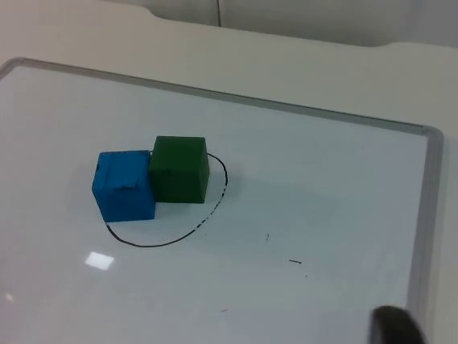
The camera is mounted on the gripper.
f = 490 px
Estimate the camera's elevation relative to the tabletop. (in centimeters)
37.6
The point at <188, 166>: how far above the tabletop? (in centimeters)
5.5
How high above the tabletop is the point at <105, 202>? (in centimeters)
3.7
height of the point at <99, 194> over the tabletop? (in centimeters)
4.8
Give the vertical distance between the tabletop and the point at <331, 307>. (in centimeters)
0.0
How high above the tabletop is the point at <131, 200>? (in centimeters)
3.5
